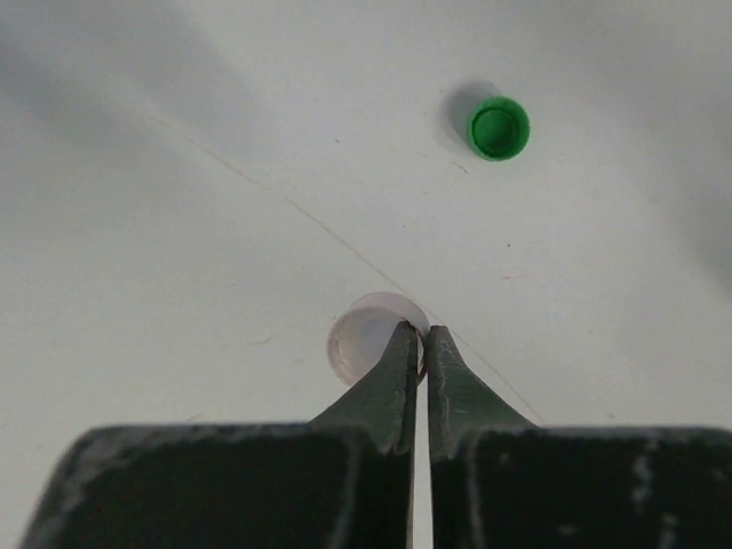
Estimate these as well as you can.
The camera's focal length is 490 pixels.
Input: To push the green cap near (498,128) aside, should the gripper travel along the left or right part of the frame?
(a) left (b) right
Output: b
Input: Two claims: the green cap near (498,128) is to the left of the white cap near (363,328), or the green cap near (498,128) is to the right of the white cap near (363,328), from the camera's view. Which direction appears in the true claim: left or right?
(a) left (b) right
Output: b
